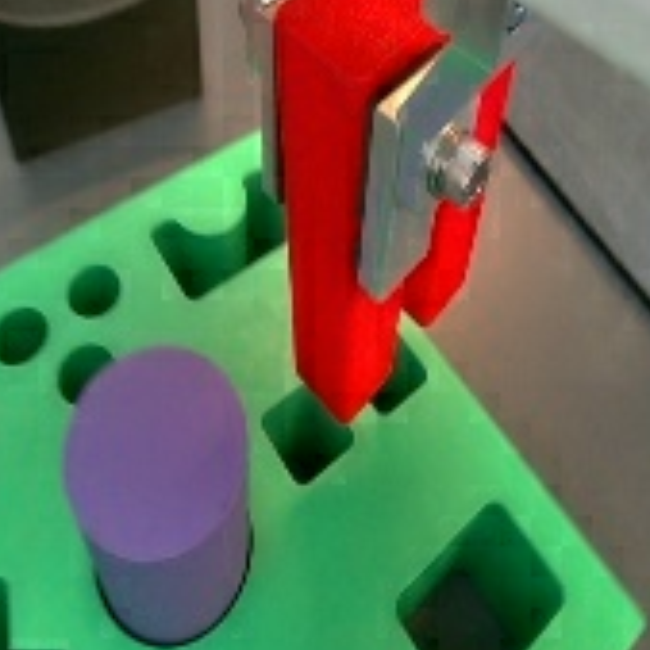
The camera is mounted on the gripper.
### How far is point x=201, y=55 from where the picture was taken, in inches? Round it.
Roughly 16 inches from the viewpoint.

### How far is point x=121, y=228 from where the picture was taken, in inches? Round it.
Roughly 10 inches from the viewpoint.

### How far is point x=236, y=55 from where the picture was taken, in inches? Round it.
Roughly 16 inches from the viewpoint.

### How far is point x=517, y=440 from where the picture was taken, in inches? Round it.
Roughly 11 inches from the viewpoint.

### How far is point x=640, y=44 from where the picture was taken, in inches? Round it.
Roughly 3 inches from the viewpoint.

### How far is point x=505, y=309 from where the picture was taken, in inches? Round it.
Roughly 13 inches from the viewpoint.

